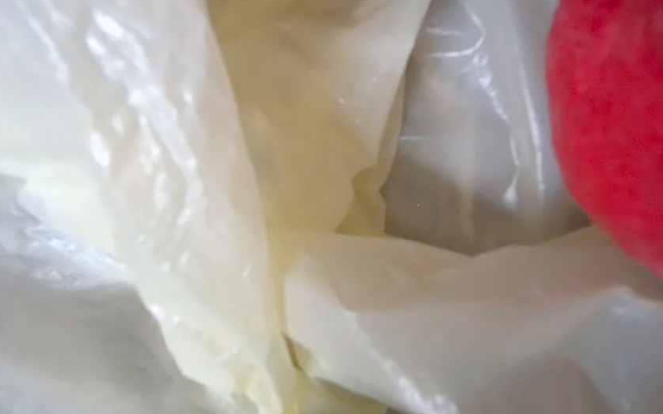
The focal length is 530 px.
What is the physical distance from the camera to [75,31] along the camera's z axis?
0.212 feet

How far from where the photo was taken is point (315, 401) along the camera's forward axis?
0.116 meters

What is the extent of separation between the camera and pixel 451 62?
0.316 ft

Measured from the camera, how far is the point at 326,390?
0.115 metres

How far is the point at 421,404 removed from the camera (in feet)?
0.327
